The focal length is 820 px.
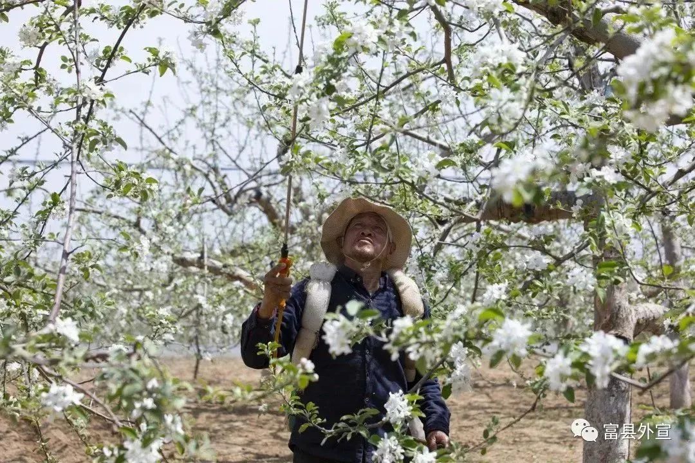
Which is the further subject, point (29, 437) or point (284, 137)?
point (29, 437)

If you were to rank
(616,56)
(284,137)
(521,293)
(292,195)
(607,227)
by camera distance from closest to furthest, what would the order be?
(607,227)
(521,293)
(616,56)
(284,137)
(292,195)

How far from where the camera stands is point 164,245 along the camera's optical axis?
6.02m

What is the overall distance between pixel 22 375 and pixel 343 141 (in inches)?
81.1

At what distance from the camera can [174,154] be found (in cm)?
693

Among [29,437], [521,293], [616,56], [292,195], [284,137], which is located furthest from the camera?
[292,195]

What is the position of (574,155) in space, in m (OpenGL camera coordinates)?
(0.68, 0.23, -2.45)

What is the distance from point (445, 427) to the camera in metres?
3.08

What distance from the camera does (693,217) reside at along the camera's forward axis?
3.11 meters

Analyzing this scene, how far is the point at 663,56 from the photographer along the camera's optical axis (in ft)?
4.81

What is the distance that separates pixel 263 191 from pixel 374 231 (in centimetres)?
440

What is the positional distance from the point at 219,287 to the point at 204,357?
94 centimetres

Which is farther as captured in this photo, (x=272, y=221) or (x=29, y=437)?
(x=272, y=221)

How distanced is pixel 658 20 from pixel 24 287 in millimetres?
2313

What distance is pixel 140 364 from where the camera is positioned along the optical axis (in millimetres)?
1718

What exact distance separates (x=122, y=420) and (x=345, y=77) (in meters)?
1.20

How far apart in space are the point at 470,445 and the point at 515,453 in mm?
358

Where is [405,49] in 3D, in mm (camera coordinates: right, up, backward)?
(239, 746, -3357)

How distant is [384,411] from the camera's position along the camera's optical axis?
2.93 m

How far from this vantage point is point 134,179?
321 centimetres

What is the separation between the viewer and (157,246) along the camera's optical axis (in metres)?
5.84

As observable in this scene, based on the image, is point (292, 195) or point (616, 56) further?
point (292, 195)

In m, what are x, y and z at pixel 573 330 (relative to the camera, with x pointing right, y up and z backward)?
(2.41, -1.06, -8.76)
